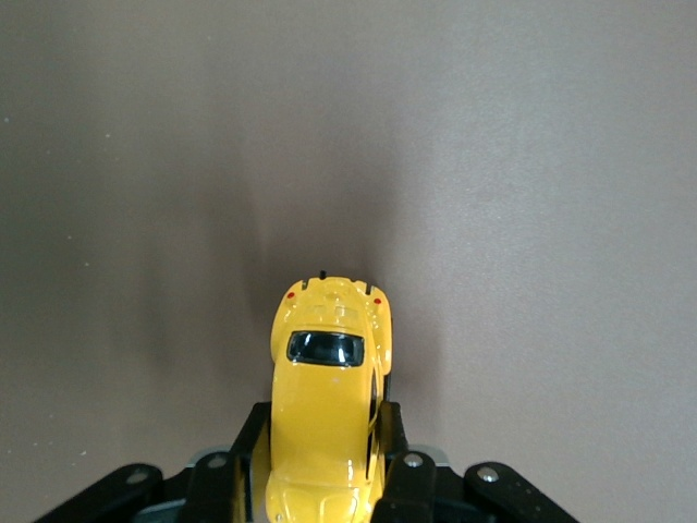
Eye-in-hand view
> Could you tell me how far apart the yellow beetle car at (328, 404) and the point at (62, 357) really are? (Unit: centimetres) Answer in JSON.
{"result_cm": 13.6}
> Compare the yellow beetle car at (328, 404) with the point at (413, 58): which one is closer to the camera? Answer in JSON.
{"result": "yellow beetle car at (328, 404)"}
> Estimate depth: the point at (62, 357). (Unit: centimetres) Answer in JSON.
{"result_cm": 19.3}
> Camera-to-point at (528, 272) range? (Unit: centimetres) Answer in JSON.
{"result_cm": 17.4}
